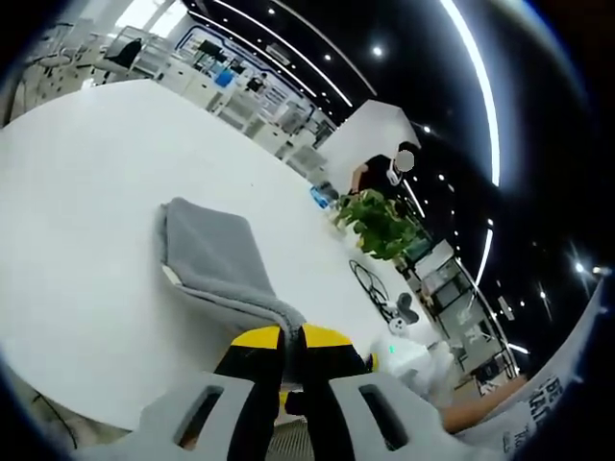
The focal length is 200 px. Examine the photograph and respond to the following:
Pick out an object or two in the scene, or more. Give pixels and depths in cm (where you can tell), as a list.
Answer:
- grey towel [213, 256]: 28.5 cm
- coiled black cable [364, 282]
- potted plant [377, 224]: 79.6 cm

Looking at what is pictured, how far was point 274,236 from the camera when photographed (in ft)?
1.610

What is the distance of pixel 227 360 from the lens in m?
0.071

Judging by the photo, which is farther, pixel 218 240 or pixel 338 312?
pixel 338 312

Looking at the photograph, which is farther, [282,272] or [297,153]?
[297,153]

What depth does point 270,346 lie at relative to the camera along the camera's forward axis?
0.086 meters

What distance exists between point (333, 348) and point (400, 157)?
2016 millimetres

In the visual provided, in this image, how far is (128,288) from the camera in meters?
0.159

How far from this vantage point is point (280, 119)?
3.227m

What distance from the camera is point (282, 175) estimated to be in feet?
3.127

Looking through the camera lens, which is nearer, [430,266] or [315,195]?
[315,195]

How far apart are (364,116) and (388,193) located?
260.2cm

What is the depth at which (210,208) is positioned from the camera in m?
0.377

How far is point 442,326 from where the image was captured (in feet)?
13.355

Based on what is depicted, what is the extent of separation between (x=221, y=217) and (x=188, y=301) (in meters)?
0.199

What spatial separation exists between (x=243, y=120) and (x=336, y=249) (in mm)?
2399

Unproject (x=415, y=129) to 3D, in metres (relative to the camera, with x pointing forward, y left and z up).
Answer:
(3.195, -2.318, 2.080)

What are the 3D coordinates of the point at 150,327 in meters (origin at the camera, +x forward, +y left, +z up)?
(0.154, 0.156, -0.098)
